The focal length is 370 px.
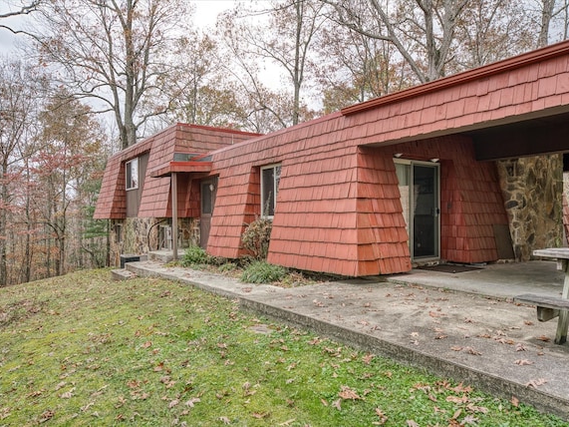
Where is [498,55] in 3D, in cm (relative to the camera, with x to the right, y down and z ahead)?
(844, -622, 1441)

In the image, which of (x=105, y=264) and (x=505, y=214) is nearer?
(x=505, y=214)

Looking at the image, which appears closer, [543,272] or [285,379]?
[285,379]

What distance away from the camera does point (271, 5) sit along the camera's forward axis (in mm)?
12521

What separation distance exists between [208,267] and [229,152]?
2.92 metres

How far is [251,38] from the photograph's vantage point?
18.9 metres

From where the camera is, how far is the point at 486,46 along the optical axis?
14.4 meters

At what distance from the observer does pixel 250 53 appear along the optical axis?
19.1 metres

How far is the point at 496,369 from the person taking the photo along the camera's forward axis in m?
2.39

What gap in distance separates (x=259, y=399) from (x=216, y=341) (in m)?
1.37

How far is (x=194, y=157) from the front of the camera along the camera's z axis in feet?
35.0

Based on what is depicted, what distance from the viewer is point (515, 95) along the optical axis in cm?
397

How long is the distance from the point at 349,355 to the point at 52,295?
7920 millimetres

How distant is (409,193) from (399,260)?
145 centimetres

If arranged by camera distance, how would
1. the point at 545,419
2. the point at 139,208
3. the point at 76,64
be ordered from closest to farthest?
the point at 545,419, the point at 139,208, the point at 76,64

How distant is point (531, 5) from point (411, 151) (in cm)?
1097

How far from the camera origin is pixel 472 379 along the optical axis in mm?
2424

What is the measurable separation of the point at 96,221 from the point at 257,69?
11364 millimetres

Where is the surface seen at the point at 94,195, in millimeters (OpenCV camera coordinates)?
(-10259, -996, 20500)

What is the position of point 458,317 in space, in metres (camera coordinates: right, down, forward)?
(1.71, 1.02, 3.59)

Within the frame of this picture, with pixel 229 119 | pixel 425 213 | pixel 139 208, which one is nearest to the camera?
pixel 425 213

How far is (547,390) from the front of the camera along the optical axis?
6.85ft

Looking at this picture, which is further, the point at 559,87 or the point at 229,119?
the point at 229,119
